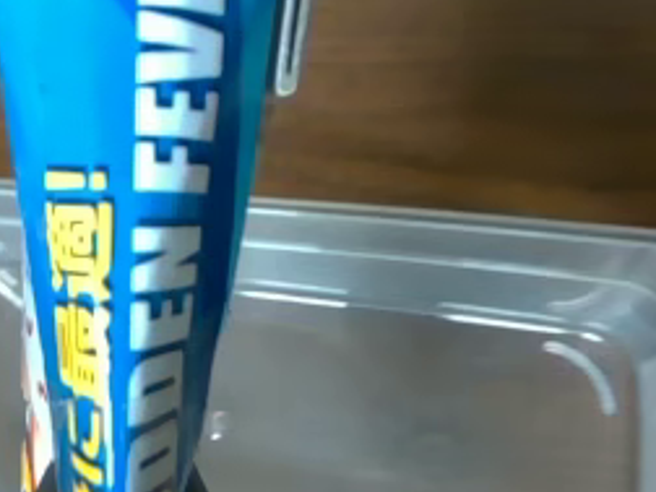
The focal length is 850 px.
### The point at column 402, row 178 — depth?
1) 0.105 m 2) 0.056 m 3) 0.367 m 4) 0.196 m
3

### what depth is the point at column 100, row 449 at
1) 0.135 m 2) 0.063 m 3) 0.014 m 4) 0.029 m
2

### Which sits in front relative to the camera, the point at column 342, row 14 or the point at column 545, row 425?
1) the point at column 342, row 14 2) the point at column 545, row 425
2

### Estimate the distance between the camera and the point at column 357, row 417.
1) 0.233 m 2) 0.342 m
2

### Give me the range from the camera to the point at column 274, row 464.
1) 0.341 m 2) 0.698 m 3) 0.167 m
1

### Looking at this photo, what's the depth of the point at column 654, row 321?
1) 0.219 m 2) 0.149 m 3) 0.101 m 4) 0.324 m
4

